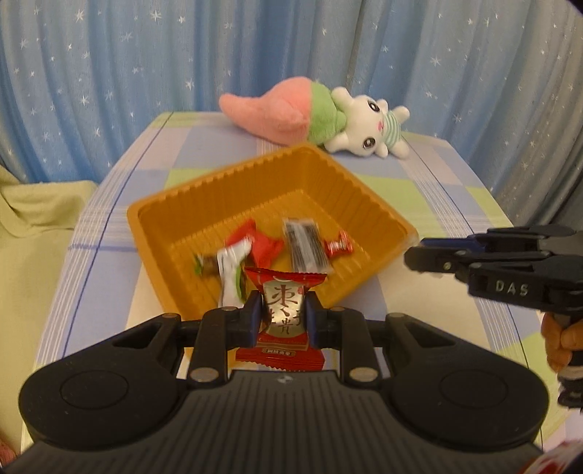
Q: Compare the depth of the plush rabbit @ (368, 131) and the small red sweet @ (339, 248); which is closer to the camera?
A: The small red sweet.
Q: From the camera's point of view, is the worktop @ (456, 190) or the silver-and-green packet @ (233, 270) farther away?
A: The worktop.
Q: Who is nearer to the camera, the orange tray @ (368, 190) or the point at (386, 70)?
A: The orange tray @ (368, 190).
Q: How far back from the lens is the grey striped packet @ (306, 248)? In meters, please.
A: 0.315 m.
